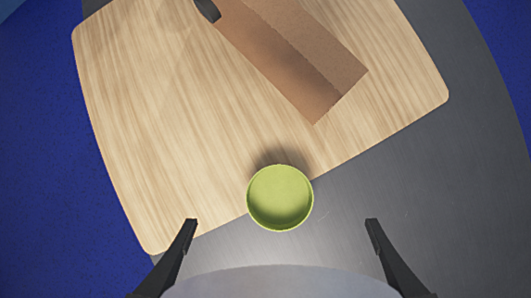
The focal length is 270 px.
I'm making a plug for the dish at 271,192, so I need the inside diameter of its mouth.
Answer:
6.3 centimetres
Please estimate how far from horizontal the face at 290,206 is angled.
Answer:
0 degrees
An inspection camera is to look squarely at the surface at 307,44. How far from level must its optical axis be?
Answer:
90 degrees
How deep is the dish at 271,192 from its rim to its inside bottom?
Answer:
2.1 centimetres
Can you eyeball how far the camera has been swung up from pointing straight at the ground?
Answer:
4 degrees
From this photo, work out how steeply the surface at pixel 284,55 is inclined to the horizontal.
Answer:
90 degrees
